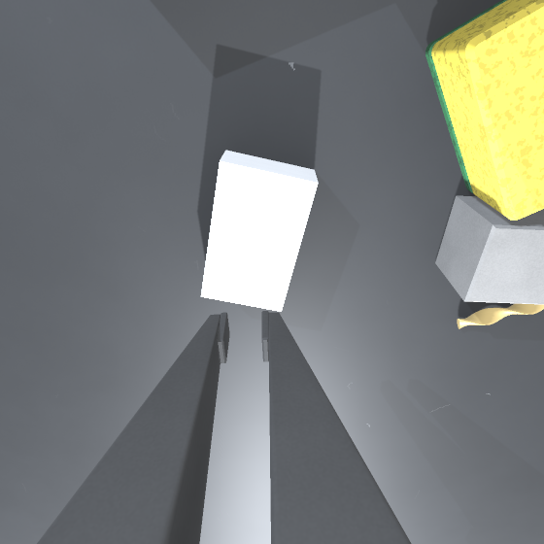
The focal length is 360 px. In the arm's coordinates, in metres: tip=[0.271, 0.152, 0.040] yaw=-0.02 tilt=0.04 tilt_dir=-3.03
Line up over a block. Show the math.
Block: at (256, 229)
Spot straight below the gripper: (255, 251)
Offset right in the image ≈ 0.001 m
Offset up in the image ≈ 0.012 m
Image right, in the arm's axes = (cos(yaw), sin(yaw)) = (cos(-0.02), sin(-0.02)) = (1.000, -0.020)
Image up, in the arm's axes = (-sin(yaw), cos(yaw)) = (0.020, 1.000)
Move = offset right × image right + offset up × image up = 0.001 × (1.000, -0.020) + 0.012 × (0.020, 1.000) = (0.001, 0.012) m
Target = tip + move = (0.271, 0.152) + (0.001, 0.012) = (0.272, 0.164) m
Length of the move = √(0.001² + 0.012²) = 0.012 m
Lined up before moving (within 0.02 m)? 0.012 < 0.02, so yes
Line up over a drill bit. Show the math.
Drill bit: at (497, 314)
Spot straight below the gripper: (255, 251)
Offset right in the image ≈ 0.136 m
Offset up in the image ≈ -0.051 m
Image right, in the arm's axes = (cos(yaw), sin(yaw)) = (cos(-0.02), sin(-0.02)) = (1.000, -0.020)
Image up, in the arm's axes = (-sin(yaw), cos(yaw)) = (0.020, 1.000)
Move = offset right × image right + offset up × image up = 0.136 × (1.000, -0.020) + (-0.051) × (0.020, 1.000) = (0.135, -0.054) m
Target = tip + move = (0.271, 0.152) + (0.135, -0.054) = (0.406, 0.098) m
Length of the move = √(0.135² + (-0.054)²) = 0.145 m
Lined up before moving (within 0.02 m)? 0.145 ≥ 0.02, so no
